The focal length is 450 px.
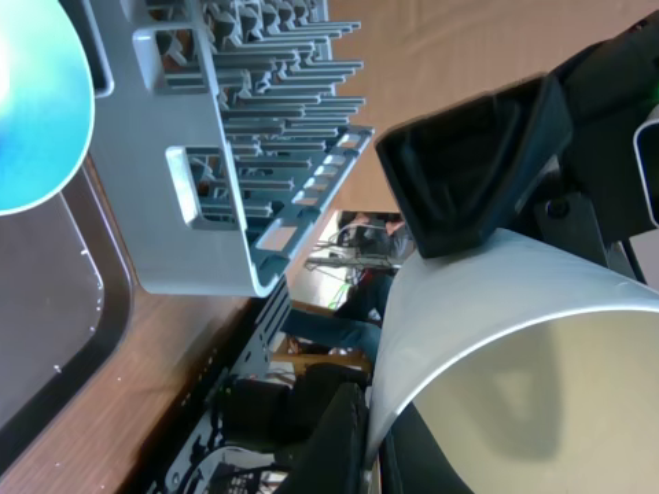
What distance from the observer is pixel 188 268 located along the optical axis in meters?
0.356

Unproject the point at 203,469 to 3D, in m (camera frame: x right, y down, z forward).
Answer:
(-0.121, 0.217, 0.442)

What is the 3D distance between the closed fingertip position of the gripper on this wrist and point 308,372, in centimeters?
35.1

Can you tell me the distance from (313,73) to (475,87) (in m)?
0.336

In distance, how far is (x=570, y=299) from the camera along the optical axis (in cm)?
7.3

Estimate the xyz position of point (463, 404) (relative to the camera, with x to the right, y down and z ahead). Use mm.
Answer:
(43, 50, 139)

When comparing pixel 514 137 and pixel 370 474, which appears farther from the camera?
pixel 514 137

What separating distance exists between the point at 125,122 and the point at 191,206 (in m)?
0.068

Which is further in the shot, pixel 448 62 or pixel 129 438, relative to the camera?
pixel 448 62

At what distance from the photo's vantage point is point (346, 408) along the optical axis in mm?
80

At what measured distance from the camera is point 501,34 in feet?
2.316

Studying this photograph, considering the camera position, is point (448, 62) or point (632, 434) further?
point (448, 62)

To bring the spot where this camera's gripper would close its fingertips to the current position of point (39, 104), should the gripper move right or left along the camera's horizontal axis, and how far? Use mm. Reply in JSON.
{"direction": "left", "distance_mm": 160}

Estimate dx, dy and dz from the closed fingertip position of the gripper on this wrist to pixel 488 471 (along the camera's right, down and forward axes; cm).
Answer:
(4.1, 3.4, 3.5)

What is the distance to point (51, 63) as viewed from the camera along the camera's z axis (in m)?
0.242

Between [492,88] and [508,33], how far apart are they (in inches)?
3.46

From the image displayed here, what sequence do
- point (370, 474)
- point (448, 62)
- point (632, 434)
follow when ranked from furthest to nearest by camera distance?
point (448, 62) > point (632, 434) > point (370, 474)

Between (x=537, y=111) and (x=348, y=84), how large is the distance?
2.384 feet

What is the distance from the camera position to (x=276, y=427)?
0.415 meters

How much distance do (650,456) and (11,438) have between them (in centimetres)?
31.3

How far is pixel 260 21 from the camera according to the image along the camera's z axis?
48.9cm

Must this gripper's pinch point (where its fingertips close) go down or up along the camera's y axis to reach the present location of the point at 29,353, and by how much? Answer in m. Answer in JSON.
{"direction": "down", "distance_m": 0.030}

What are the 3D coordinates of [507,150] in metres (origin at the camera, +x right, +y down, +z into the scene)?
(0.052, -0.028, 0.126)

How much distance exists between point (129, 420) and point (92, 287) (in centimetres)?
12.2

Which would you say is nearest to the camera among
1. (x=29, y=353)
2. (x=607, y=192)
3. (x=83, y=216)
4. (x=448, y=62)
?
(x=607, y=192)

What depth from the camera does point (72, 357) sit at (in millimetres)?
308

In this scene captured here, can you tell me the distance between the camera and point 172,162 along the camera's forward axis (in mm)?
309
